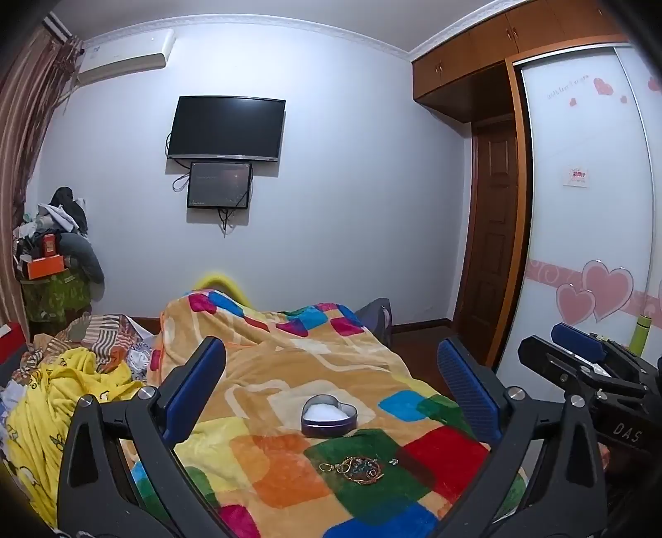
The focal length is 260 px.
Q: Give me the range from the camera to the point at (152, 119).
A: About 116 cm.
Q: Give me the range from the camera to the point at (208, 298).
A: About 82 cm.
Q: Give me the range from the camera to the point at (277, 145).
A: About 144 cm.
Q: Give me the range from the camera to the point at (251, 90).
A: About 135 cm.
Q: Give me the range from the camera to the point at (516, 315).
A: About 105 cm.
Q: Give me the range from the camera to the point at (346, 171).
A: About 169 cm.
